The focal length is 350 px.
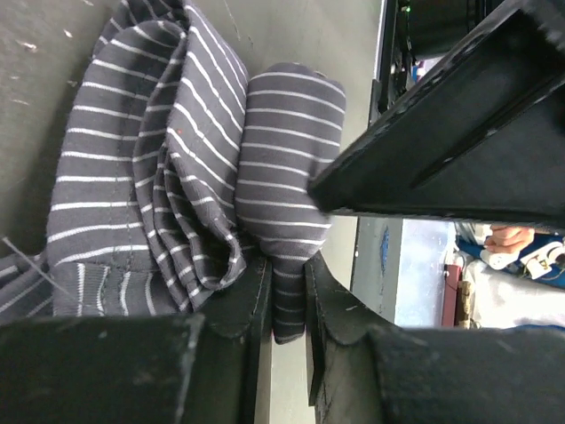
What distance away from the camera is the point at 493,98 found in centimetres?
9.6

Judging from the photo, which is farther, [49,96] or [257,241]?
[257,241]

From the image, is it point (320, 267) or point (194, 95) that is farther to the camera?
point (320, 267)

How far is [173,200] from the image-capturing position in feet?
0.318

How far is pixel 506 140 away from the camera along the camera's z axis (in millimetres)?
98

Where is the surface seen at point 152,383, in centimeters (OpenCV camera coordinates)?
(-1.2, 1.5, 3.1)

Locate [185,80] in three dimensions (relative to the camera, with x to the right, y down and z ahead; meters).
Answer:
(-0.025, -0.034, 0.089)

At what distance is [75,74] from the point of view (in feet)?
0.308

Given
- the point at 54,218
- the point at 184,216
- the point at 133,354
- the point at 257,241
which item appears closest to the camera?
the point at 133,354

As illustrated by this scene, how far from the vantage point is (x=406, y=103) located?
0.104 m

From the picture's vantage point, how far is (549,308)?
0.913m

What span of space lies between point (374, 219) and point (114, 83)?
0.822ft

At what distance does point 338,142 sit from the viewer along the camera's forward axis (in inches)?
5.15

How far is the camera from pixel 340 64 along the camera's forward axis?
239mm

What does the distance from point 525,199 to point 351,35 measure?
0.649 feet

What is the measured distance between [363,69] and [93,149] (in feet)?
0.784

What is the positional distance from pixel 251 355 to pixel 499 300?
44.17 inches

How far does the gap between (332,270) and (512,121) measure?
0.164 meters

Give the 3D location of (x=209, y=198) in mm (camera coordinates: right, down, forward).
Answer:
(-21, -4, 99)

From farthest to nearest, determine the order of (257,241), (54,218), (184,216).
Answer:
(257,241) > (184,216) > (54,218)

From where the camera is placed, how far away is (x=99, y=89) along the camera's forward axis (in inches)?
3.62

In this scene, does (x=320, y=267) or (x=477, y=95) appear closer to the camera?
(x=477, y=95)

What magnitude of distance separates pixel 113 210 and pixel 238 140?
4.9 centimetres
